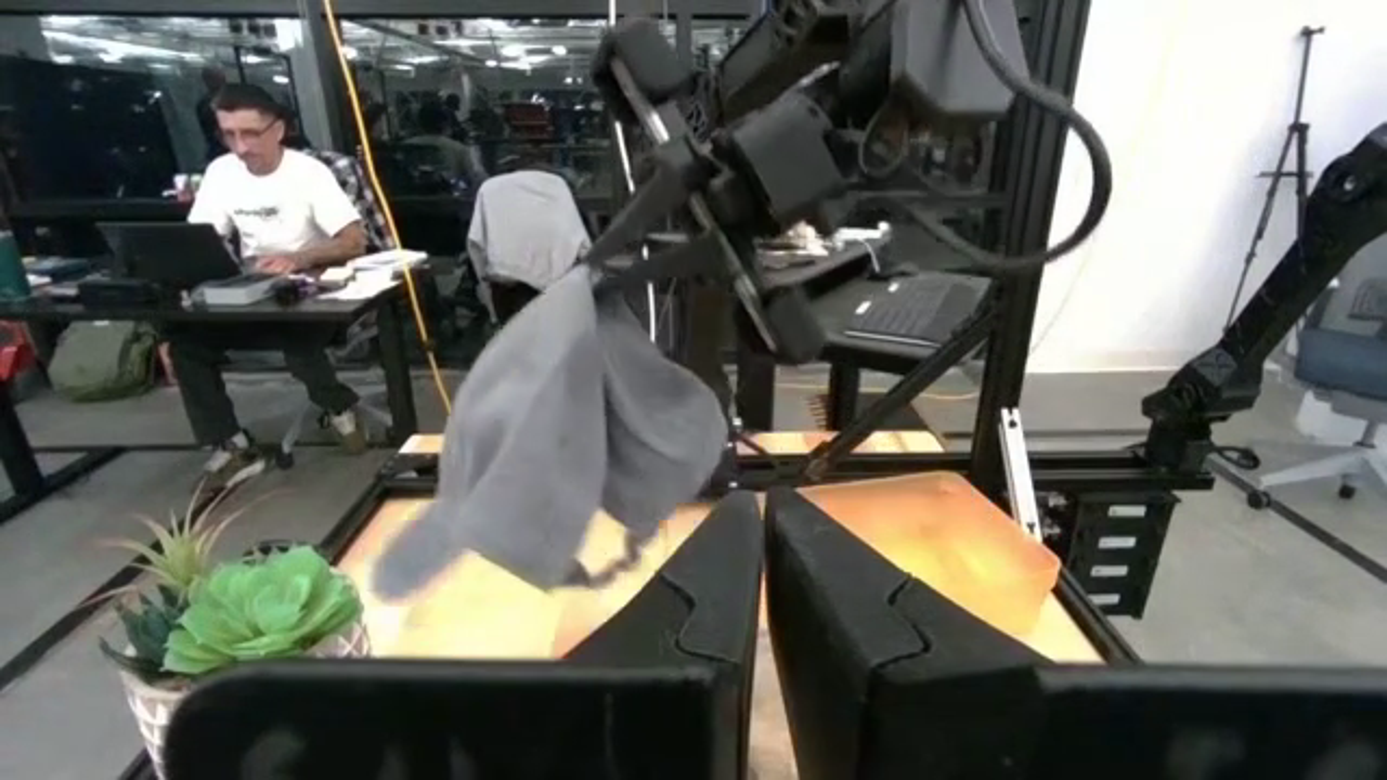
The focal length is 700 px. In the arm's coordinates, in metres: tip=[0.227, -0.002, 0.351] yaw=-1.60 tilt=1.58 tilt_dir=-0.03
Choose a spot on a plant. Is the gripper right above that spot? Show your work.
Plant: pixel (239, 614)
Where the gripper would land: below the picture
Gap right in the picture ≈ -0.282 m
Gap up in the picture ≈ 0.250 m
Picture right, in the arm's axes = (cos(yaw), sin(yaw)) = (cos(-1.60), sin(-1.60)) = (-0.029, -1.000)
Picture up, in the arm's axes = (-sin(yaw), cos(yaw)) = (1.000, -0.029)
Move = gap right × picture right + gap up × picture up = -0.282 × (-0.029, -1.000) + 0.250 × (1.000, -0.029) = (0.258, 0.275) m
Target = tip + move = (0.227, -0.002) + (0.258, 0.275) = (0.485, 0.273) m
Length of the move = √(0.258² + 0.275²) = 0.377 m
Lined up (within 0.02 m)? 0.377 ≥ 0.02, so no
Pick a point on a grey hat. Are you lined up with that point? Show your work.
Grey hat: pixel (568, 434)
Where the gripper would land: below the picture
Gap right in the picture ≈ -0.072 m
Gap up in the picture ≈ 0.213 m
Picture right, in the arm's axes = (cos(yaw), sin(yaw)) = (cos(-1.60), sin(-1.60)) = (-0.029, -1.000)
Picture up, in the arm's axes = (-sin(yaw), cos(yaw)) = (1.000, -0.029)
Move = gap right × picture right + gap up × picture up = -0.072 × (-0.029, -1.000) + 0.213 × (1.000, -0.029) = (0.215, 0.066) m
Target = tip + move = (0.227, -0.002) + (0.215, 0.066) = (0.442, 0.064) m
Length of the move = √(0.215² + 0.066²) = 0.225 m
Lined up (within 0.02 m)? 0.225 ≥ 0.02, so no
